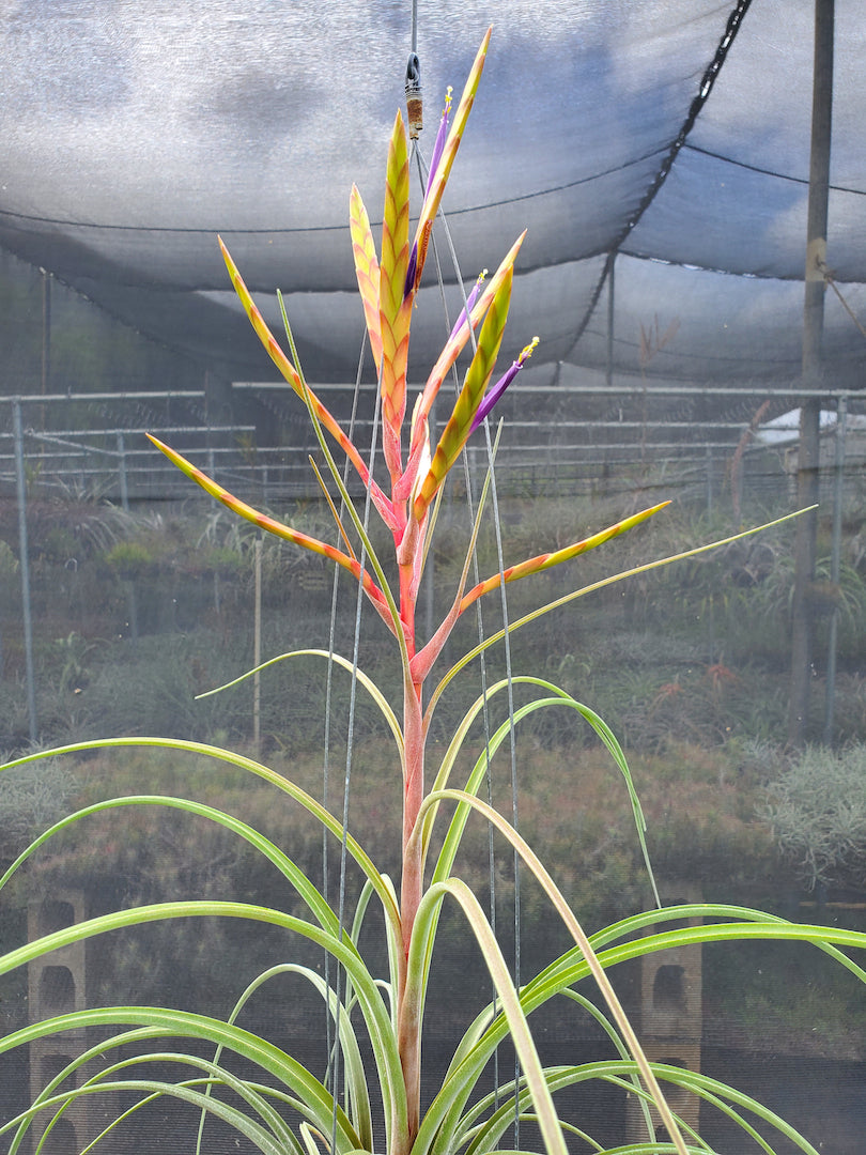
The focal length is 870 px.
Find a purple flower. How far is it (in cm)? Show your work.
Position in the image: (438, 140)
Edge pixels: (424, 197), (450, 86)
Size in pixels = √((450 − 424)² + (197 − 86)²) = 114 px
Physical size ≈ 4.5 cm
Distance from the camera = focal length × physical size ÷ size in pixels = 870 × 4.5 ÷ 114 = 34.3 cm
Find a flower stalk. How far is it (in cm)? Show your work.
Position in the image: (410, 482)
Edge pixels: (402, 1154), (482, 46)
Size in pixels = √((482 − 402)² + (1154 − 46)²) = 1111 px
Physical size ≈ 46.3 cm
Distance from the camera = focal length × physical size ÷ size in pixels = 870 × 46.3 ÷ 1111 = 36.3 cm
